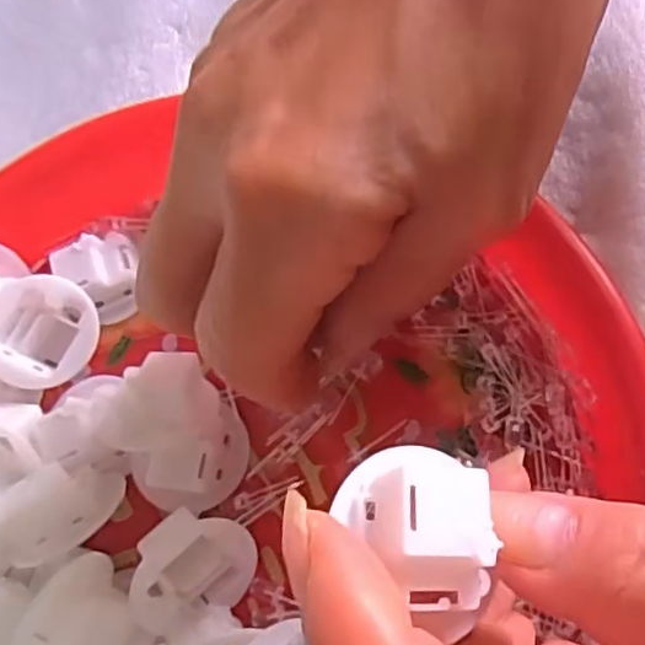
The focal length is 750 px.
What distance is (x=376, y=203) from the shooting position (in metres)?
0.128

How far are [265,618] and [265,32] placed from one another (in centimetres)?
15.0

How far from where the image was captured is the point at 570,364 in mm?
201

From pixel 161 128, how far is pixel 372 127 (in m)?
0.130

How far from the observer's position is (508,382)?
0.207m

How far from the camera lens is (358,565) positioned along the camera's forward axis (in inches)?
4.33

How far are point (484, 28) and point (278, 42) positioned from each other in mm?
37

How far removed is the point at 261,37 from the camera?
14.0 centimetres

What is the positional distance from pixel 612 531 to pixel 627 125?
0.154m

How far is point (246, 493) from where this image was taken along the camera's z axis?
22.0 centimetres

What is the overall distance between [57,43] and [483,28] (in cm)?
20.9

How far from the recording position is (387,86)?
0.400 ft

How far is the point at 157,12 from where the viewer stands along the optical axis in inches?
11.02

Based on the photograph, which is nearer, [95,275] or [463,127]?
[463,127]

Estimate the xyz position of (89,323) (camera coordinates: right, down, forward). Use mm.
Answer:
(-67, 0, 238)

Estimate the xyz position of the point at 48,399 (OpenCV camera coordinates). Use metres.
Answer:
(-0.077, 0.022, 0.236)

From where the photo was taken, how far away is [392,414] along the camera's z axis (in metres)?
0.219

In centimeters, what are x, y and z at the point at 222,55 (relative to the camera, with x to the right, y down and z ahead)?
(-1.7, -5.1, 14.6)

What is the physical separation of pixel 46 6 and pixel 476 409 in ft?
0.718
